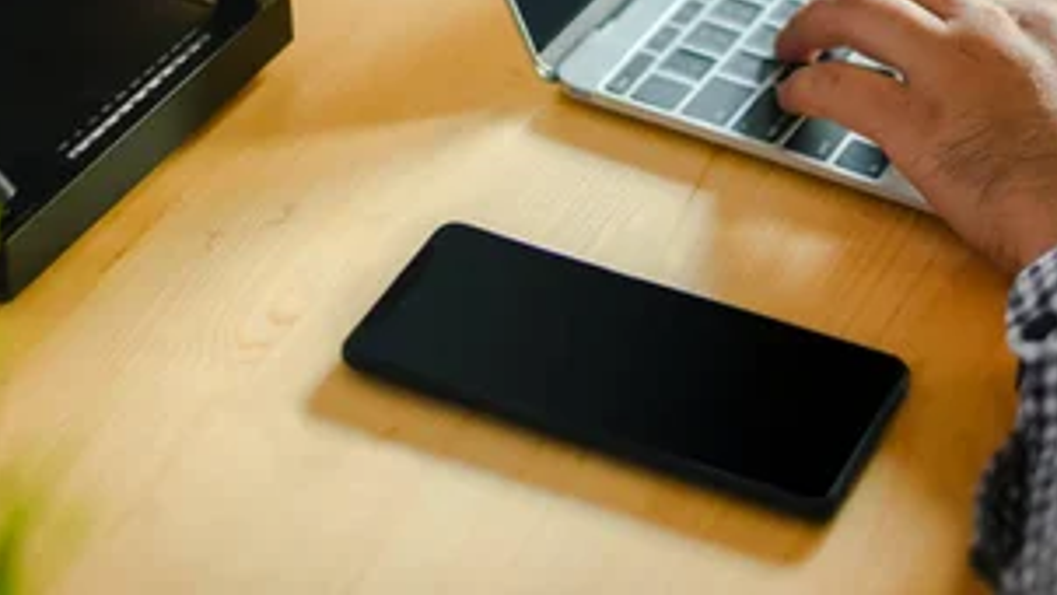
* **the smartphone longest dimension:** 15 centimeters
